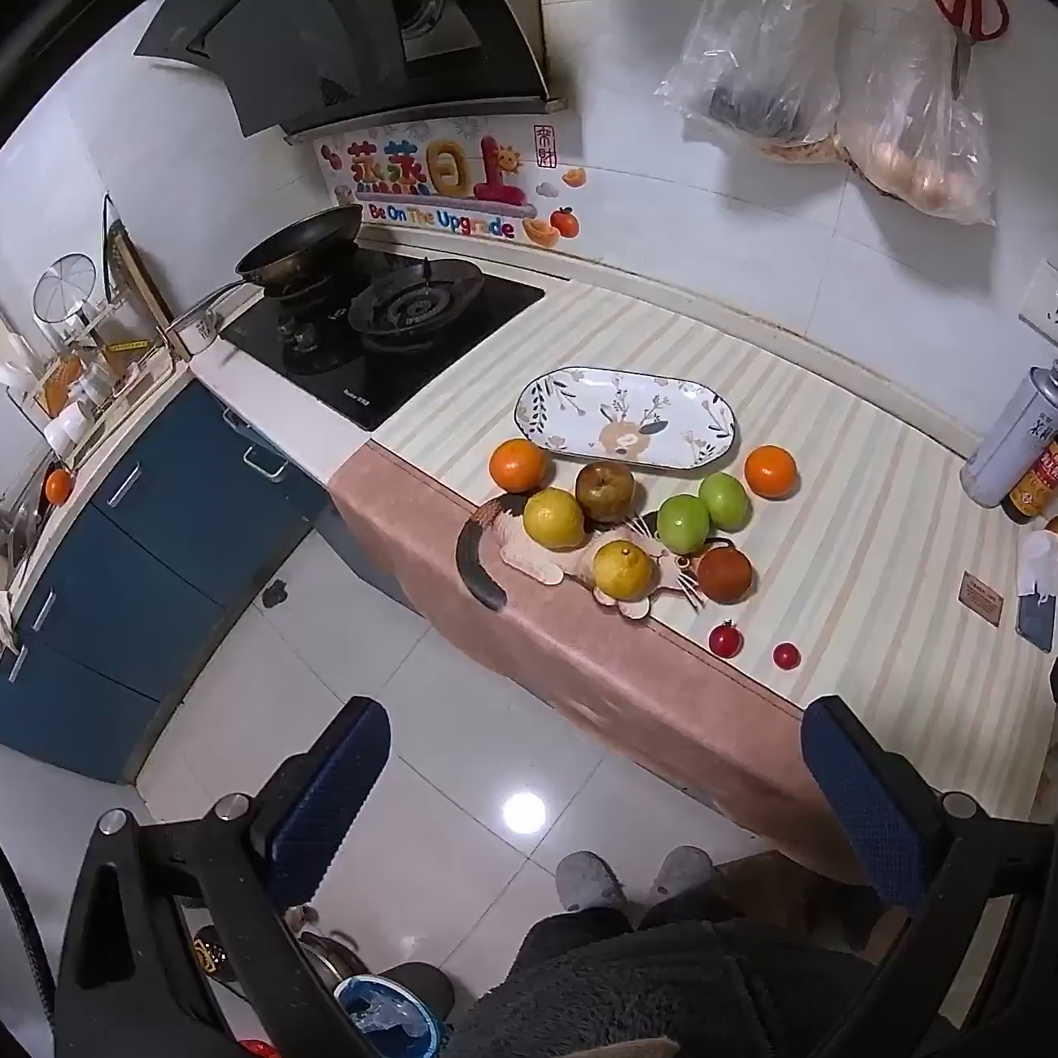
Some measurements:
Which is nearer in depth, the green apple at [683, 516] or the black gas stove?
The green apple.

If I'm looking through this camera, how far away is the oval floral plate? [inches]
25.2 inches.

What gripper opening do I need for the green apple at [683, 516]? [inches]
2.1 inches.

